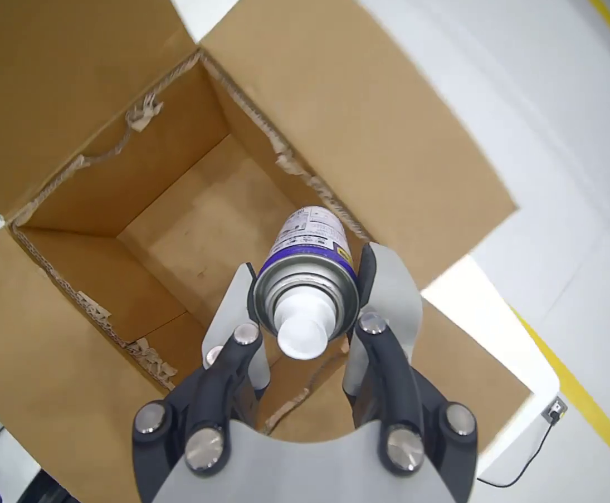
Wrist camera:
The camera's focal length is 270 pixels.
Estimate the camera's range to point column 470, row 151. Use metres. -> 0.228 metres.
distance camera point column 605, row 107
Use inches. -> 43.7 inches.
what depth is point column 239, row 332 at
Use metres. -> 0.090 metres.
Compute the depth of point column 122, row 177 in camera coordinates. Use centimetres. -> 29.9 centimetres.
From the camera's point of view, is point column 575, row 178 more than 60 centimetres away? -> Yes.
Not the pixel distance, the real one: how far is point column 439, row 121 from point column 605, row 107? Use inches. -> 67.3 inches.
